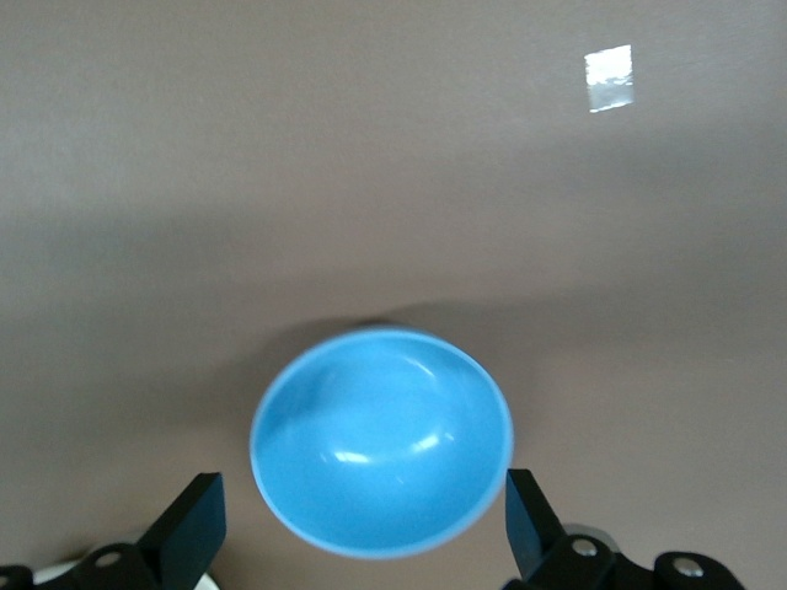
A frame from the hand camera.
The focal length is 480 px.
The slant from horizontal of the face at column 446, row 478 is 56 degrees.
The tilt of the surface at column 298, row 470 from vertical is 30 degrees.
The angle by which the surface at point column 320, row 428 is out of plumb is 58 degrees.
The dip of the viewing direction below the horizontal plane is 73 degrees.
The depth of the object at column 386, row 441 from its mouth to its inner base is 4.5 cm.
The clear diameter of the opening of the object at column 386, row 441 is 12.6 cm.
